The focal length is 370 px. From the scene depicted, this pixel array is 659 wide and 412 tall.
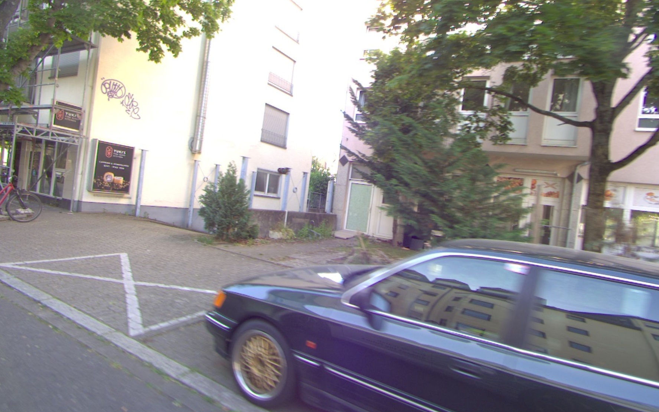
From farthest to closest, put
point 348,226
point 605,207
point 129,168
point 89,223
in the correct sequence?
1. point 348,226
2. point 129,168
3. point 89,223
4. point 605,207

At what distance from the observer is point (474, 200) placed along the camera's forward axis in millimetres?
5301

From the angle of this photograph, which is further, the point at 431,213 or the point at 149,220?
the point at 149,220

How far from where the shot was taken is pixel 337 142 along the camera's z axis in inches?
521

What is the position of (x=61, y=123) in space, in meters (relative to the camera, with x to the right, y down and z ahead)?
(-8.11, -2.42, 11.40)

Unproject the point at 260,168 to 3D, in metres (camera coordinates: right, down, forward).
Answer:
(-3.42, -1.79, 18.31)

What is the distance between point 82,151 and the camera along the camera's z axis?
466 inches

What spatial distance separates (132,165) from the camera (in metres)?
12.8

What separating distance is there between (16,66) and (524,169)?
1511cm

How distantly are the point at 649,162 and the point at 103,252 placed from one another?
49.4 feet

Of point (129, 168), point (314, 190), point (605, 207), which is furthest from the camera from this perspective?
point (314, 190)

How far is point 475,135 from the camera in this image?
5.55 metres

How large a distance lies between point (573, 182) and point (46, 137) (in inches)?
690

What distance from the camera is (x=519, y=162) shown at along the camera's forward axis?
1282 centimetres

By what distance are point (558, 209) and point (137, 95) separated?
49.3 ft

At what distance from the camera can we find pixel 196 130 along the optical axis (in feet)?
48.5

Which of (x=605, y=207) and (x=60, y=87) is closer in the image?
(x=605, y=207)

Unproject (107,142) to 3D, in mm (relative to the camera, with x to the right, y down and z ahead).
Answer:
(-7153, -1950, 12049)

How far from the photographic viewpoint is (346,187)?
15945 mm

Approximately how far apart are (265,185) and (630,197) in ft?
49.3

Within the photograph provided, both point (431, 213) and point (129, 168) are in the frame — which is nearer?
point (431, 213)

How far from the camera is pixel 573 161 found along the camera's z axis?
12070 mm

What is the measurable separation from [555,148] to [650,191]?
325cm
